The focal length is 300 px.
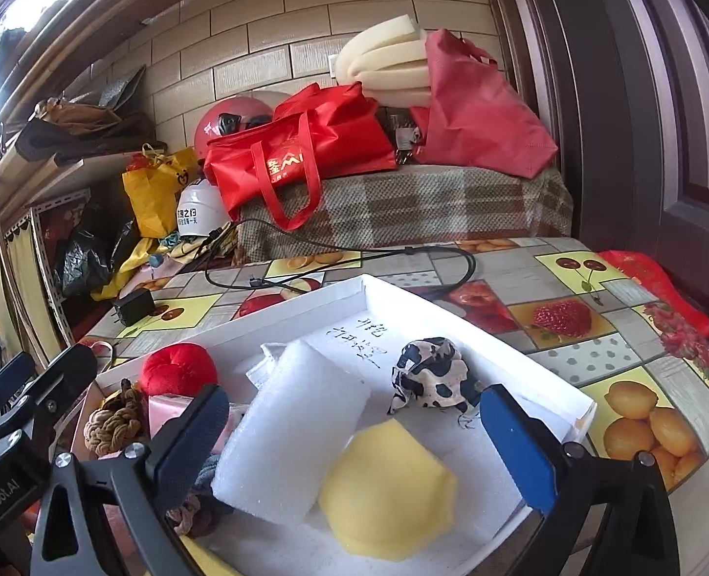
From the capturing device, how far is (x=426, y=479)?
0.105 m

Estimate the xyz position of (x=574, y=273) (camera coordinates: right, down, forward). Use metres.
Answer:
(0.299, -0.022, 0.330)

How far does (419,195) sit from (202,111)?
0.796 m

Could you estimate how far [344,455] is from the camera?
13.2 cm

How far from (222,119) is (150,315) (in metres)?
0.502

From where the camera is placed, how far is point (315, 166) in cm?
51.4

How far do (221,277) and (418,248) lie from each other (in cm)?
33.6

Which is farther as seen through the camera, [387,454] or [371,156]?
[371,156]

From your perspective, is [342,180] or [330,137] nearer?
[330,137]

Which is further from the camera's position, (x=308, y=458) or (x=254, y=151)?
(x=254, y=151)

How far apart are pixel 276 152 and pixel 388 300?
433mm

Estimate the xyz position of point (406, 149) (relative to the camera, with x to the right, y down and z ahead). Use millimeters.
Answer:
(127, -342, 682)

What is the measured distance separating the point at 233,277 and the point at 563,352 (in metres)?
0.475

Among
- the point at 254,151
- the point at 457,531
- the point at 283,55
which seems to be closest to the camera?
the point at 457,531

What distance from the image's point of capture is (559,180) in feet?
1.561

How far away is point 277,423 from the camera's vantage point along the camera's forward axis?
0.403ft

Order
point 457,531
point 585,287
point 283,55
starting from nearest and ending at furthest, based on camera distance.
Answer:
point 457,531, point 585,287, point 283,55

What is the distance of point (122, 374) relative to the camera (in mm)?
205

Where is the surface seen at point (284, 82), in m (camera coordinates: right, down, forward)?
(-0.215, -0.638, 0.758)

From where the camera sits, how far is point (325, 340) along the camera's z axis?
279 millimetres

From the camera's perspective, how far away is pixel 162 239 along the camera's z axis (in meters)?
0.742

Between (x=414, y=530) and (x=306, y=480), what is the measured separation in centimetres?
5.7

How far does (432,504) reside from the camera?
9.6cm
